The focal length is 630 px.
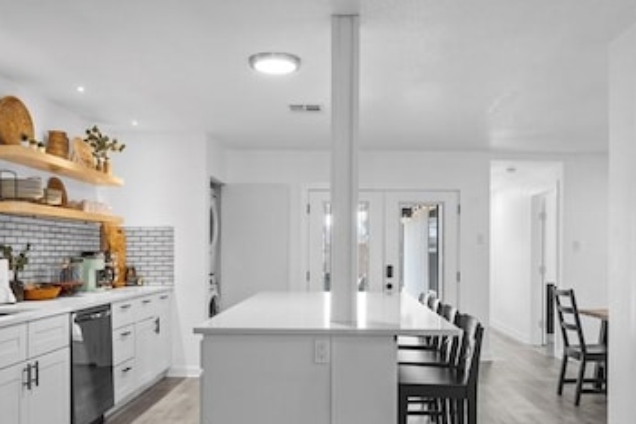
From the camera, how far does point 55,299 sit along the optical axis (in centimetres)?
438

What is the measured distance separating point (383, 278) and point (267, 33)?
413 centimetres

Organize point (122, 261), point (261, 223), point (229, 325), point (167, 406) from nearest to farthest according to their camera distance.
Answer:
point (229, 325)
point (167, 406)
point (122, 261)
point (261, 223)

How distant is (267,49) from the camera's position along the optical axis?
366 cm

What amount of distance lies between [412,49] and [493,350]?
198 inches

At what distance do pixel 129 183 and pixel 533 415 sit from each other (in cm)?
421

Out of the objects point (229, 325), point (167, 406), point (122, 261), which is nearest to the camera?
point (229, 325)

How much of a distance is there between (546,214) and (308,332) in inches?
251

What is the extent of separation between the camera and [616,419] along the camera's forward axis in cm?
321

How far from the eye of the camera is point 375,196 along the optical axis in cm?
707

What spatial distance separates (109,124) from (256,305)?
9.26ft

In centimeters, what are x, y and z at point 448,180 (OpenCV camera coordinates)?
(147, -35, 704)

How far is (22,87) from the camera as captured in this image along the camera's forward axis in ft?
15.0

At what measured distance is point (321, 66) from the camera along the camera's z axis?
156 inches

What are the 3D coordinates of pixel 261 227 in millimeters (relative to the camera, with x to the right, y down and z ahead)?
(-620, 182, 7055)

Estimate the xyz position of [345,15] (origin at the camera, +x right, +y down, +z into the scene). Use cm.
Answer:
(14, -95, 313)

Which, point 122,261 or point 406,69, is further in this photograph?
point 122,261

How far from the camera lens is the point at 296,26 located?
3.28 metres

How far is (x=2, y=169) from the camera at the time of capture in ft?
14.2

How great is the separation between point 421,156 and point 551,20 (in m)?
3.92

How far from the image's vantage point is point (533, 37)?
11.2ft

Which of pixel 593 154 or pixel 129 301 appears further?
pixel 593 154

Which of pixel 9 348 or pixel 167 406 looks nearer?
pixel 9 348
